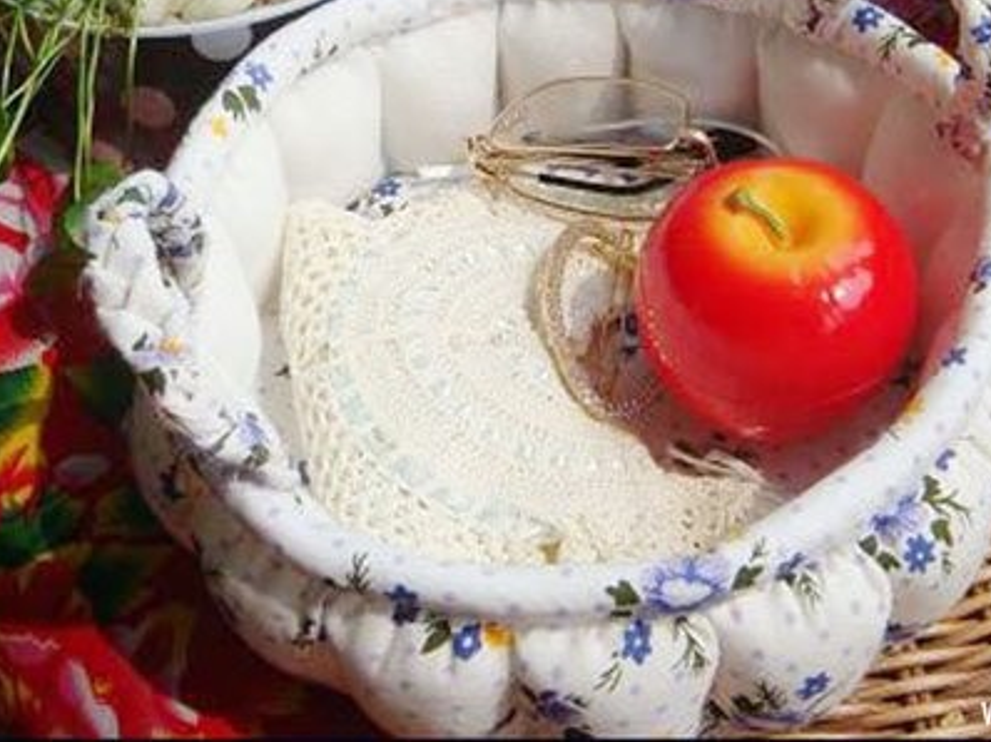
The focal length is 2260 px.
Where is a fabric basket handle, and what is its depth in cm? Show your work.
Pixel: (163, 322)
Endpoints: (113, 187), (240, 474)
Size in pixels = √((240 - 113)² + (474 - 187)²) = 314 px
Physical size ≈ 8.0 cm
Distance = focal length × physical size / size in pixels = 2260 × 8.0 / 314 = 57.6 cm
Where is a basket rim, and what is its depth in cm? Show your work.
Pixel: (591, 581)
Endpoints: (173, 178), (987, 379)
Size in pixels = √((987 - 173)² + (379 - 178)²) = 838 px
Physical size ≈ 21.7 cm
Distance = focal length × physical size / size in pixels = 2260 × 21.7 / 838 = 58.5 cm
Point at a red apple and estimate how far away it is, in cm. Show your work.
Pixel: (775, 297)
Endpoints: (725, 429), (825, 165)
Size in pixels = √((825 - 725)² + (429 - 165)²) = 282 px
Physical size ≈ 8.1 cm
Distance = focal length × physical size / size in pixels = 2260 × 8.1 / 282 = 64.9 cm
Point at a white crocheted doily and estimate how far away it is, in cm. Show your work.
Pixel: (479, 394)
Endpoints: (285, 245), (698, 549)
Size in pixels = √((698 - 285)² + (549 - 245)²) = 513 px
Physical size ≈ 15.3 cm
Distance = focal length × physical size / size in pixels = 2260 × 15.3 / 513 = 67.4 cm
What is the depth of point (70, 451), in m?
0.677
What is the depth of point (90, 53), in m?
0.709
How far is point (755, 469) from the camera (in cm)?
65.9
